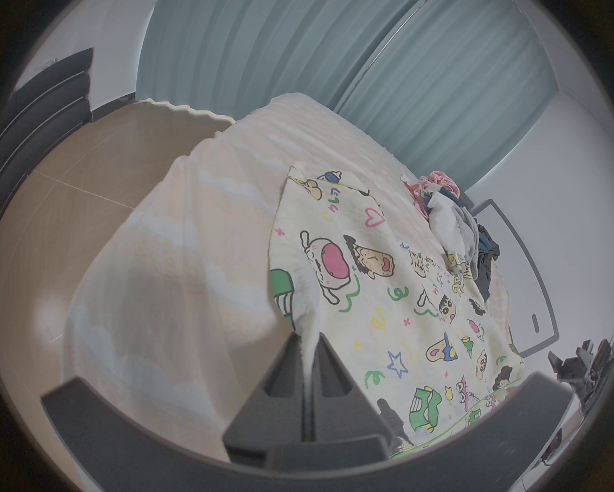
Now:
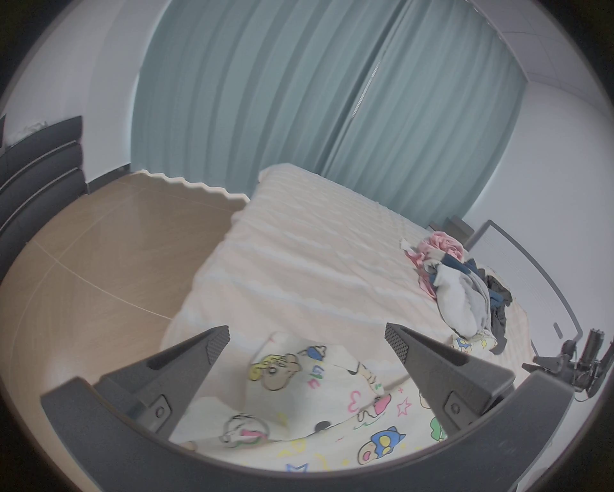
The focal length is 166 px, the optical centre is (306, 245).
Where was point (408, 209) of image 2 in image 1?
[414, 167]
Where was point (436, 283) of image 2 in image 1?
[429, 205]
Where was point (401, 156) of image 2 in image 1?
[416, 111]
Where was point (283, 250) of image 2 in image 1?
[295, 130]
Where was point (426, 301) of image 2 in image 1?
[418, 215]
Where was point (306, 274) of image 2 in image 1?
[314, 147]
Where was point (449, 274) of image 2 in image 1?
[443, 200]
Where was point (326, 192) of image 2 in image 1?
[336, 120]
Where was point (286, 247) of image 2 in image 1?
[297, 130]
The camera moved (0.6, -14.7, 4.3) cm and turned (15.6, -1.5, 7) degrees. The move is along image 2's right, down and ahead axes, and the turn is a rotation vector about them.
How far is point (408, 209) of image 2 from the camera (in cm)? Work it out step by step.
Match in image 1: (414, 167)
Lens distortion: too large to triangulate
Depth ~ 138.7 cm
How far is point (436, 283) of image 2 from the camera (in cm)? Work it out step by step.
Match in image 1: (429, 205)
Lens distortion: too large to triangulate
Depth ~ 36.1 cm
